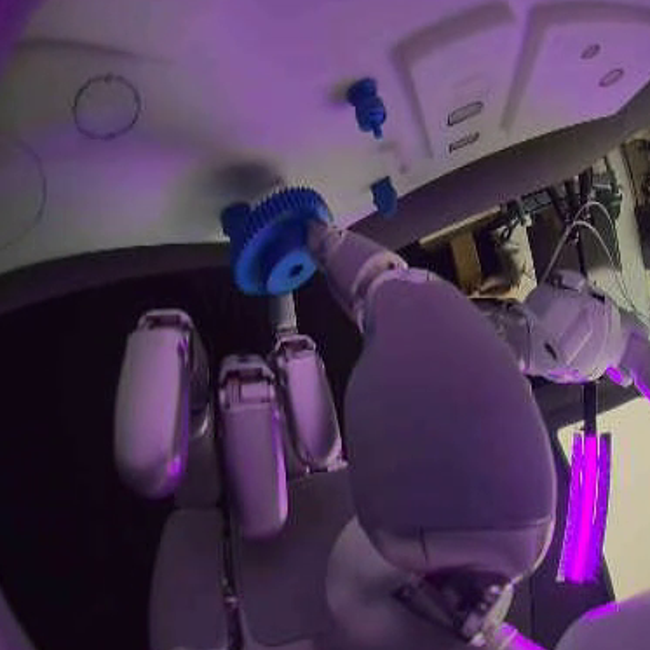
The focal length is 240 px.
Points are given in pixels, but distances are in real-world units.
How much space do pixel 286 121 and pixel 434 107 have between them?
81mm

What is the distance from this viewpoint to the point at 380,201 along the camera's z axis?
19.2 cm

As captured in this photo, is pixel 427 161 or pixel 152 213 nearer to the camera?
pixel 152 213

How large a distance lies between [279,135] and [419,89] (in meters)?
0.070

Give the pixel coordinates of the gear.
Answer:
(274,241)

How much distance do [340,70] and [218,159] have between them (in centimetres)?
6.4

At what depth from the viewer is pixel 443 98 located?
0.305ft

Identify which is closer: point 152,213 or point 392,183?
point 152,213

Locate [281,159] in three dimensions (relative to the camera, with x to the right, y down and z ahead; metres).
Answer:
(-0.025, -0.073, 0.118)

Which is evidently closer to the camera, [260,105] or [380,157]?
[260,105]

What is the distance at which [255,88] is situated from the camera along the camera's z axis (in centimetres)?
6.9

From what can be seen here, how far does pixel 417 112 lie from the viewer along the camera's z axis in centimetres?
10.7

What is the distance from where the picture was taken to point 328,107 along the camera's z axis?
0.092m

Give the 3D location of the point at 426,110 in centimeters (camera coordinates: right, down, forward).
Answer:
(5.3, -9.6, 10.2)

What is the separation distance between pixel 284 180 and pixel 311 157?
22 millimetres

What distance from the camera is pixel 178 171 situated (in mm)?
91

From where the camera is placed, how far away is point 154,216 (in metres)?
0.109

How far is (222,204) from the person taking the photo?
0.134m
